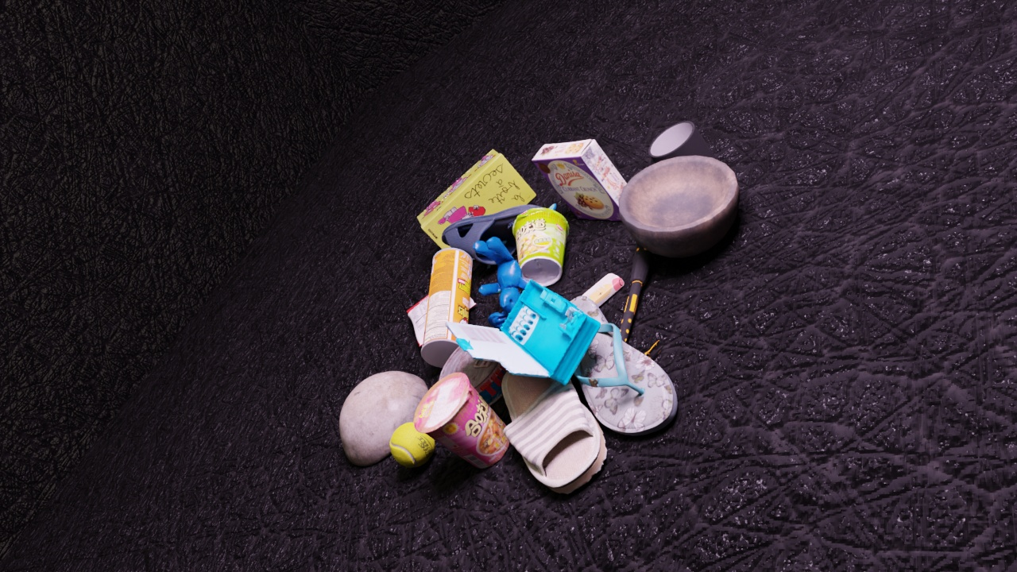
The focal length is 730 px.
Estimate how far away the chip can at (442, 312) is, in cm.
127.4
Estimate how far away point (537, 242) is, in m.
1.173
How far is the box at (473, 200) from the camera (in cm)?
149.8
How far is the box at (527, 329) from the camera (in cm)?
99.3
